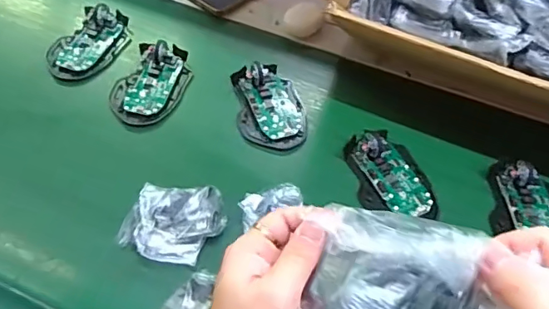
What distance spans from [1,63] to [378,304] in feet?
2.491

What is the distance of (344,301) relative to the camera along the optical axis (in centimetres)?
30.7

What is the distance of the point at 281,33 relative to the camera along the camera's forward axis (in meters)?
0.630

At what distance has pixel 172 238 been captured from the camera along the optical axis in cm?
43.2

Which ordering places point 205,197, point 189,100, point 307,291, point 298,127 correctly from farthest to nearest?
point 189,100 → point 298,127 → point 205,197 → point 307,291

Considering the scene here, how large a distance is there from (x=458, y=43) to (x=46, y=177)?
74.2 cm

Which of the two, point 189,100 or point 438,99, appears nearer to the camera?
point 438,99

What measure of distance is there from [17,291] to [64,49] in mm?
282

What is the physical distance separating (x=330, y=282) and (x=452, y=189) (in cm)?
28.5

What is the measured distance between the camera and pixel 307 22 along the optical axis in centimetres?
62.3

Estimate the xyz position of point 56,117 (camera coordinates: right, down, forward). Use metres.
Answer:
(-0.391, -0.066, 0.888)

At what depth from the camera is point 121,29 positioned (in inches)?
23.69

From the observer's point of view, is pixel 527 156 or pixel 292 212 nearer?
pixel 292 212

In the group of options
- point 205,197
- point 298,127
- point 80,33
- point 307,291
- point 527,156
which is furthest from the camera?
point 527,156

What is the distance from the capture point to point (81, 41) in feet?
1.908

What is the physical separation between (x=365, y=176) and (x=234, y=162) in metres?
0.577

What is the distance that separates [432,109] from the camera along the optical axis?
743 millimetres

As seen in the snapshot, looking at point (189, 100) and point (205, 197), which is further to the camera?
point (189, 100)

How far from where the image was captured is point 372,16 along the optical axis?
1.792 feet

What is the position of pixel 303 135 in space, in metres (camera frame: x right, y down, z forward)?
(0.030, -0.020, 0.525)

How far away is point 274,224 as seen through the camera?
1.128 feet

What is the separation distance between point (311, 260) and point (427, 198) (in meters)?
0.202

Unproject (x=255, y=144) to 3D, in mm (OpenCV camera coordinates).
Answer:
(-20, -11, 522)
